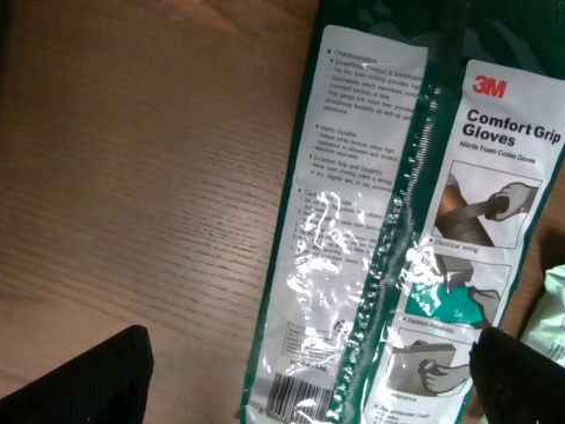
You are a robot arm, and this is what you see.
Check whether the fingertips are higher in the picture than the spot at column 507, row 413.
Yes
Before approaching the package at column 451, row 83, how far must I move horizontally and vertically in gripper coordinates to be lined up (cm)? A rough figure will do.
7 right and 5 up
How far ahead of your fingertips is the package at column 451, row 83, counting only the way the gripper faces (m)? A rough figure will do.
0.12
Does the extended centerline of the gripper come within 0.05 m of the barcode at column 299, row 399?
No
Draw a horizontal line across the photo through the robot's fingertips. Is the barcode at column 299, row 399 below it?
Yes
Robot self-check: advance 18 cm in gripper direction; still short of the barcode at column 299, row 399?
No
